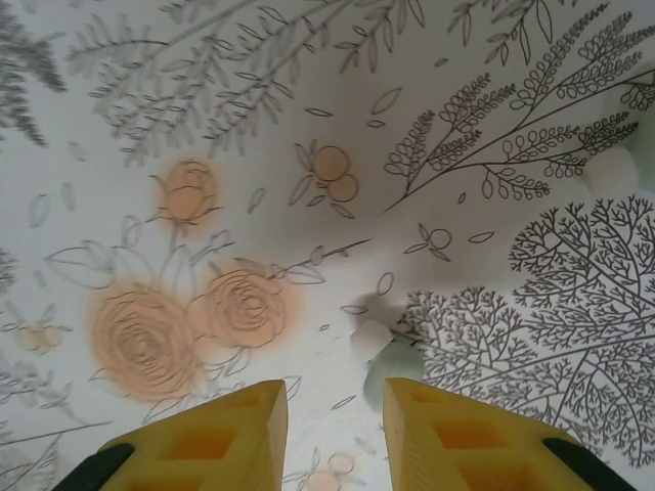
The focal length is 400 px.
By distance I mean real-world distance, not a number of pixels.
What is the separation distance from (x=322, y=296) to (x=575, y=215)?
7.2 centimetres

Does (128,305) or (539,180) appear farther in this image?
(128,305)

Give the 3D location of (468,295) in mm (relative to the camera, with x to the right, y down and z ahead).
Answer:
(39, 14, 113)

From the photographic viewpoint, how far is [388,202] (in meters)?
0.111

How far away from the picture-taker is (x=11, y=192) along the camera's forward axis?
13.4cm

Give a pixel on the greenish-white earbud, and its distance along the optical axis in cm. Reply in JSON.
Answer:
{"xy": [377, 340], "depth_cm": 11.9}

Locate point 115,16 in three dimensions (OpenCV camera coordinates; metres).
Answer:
(-0.062, -0.066, 0.114)

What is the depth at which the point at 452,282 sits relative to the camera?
0.113 meters

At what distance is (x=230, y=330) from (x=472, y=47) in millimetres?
107

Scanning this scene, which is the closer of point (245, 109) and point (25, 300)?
point (245, 109)

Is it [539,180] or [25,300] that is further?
[25,300]

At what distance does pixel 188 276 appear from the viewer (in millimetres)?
128

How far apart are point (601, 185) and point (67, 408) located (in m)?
0.192

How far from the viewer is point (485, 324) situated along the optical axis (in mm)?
113

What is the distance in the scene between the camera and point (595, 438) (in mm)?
115

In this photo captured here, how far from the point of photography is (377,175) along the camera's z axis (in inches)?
4.33

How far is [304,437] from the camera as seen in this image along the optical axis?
5.24 inches

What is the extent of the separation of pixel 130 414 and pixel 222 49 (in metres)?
0.129
